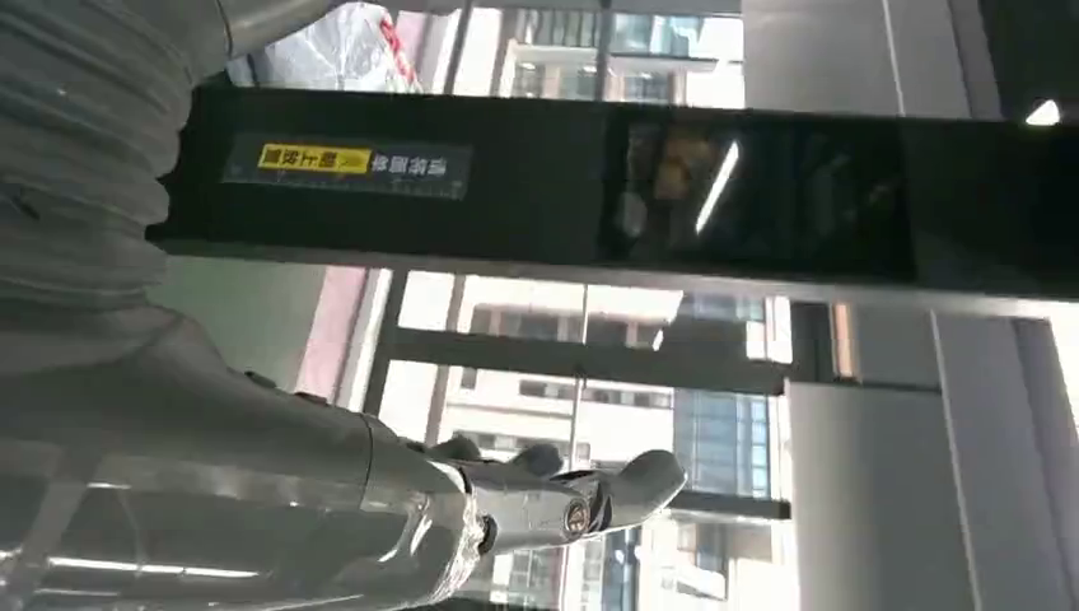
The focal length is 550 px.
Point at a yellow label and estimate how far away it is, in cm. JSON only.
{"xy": [312, 159], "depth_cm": 44.2}
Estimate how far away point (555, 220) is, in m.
0.41
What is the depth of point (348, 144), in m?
0.44
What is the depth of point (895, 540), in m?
2.31
